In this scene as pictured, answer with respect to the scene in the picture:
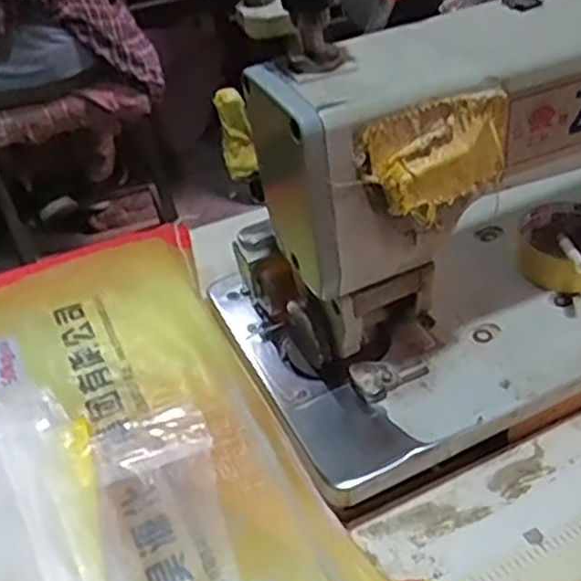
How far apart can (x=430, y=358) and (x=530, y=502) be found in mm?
121

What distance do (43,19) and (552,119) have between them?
1268 mm

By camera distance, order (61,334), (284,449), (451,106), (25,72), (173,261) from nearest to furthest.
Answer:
(451,106) < (284,449) < (61,334) < (173,261) < (25,72)

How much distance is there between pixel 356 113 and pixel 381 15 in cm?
10.3

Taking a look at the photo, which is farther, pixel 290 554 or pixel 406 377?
pixel 406 377

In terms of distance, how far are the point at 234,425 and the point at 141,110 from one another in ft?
4.106

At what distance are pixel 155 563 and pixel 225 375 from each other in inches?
5.95

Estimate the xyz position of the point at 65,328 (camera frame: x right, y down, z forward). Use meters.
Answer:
(-0.179, 0.033, 0.605)

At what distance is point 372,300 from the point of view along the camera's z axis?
1.496 ft

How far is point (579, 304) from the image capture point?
51.5cm

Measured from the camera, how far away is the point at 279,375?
0.503 m

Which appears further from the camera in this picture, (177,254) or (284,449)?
(177,254)

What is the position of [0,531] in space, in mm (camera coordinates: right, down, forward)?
(-168, 143, 432)

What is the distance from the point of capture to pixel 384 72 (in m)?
0.396

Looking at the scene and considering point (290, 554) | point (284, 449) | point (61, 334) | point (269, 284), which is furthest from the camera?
point (61, 334)

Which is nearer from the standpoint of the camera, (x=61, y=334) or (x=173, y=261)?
(x=61, y=334)

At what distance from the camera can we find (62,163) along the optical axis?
71.68 inches

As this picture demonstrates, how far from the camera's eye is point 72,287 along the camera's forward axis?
25.55 inches

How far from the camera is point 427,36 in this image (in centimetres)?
41.7

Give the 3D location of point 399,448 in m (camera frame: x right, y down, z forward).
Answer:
(0.070, 0.102, 0.445)

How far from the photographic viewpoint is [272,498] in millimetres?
443

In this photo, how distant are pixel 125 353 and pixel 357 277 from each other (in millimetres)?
231

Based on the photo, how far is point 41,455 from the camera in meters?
0.481
